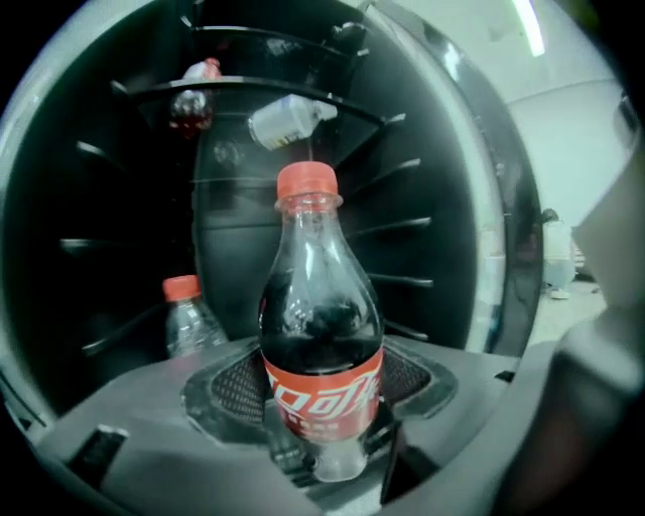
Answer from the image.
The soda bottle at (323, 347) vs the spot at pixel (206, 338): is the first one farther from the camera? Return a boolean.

False

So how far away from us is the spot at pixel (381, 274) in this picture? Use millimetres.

221 mm.

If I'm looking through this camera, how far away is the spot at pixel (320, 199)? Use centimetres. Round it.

8 cm.

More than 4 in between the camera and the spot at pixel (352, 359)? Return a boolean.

False

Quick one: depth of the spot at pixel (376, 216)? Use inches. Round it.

8 in.

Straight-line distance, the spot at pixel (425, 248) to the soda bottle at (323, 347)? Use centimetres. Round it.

16 cm.

